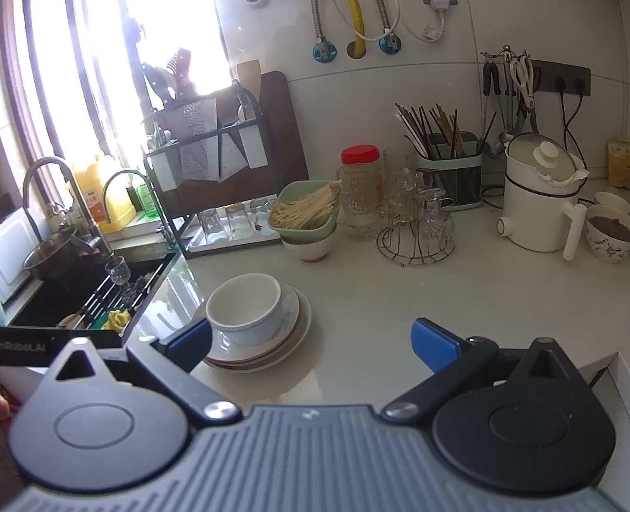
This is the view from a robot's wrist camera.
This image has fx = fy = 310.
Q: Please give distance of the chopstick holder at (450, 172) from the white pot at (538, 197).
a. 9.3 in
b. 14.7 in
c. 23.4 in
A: a
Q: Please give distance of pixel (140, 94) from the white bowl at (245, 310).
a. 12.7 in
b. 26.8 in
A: b
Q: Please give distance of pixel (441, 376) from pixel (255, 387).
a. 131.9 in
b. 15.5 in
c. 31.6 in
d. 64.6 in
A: b
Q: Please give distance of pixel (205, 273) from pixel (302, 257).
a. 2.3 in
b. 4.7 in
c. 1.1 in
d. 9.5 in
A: d
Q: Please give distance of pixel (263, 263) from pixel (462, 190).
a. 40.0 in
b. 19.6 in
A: b
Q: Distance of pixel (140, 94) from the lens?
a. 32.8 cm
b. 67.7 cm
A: b
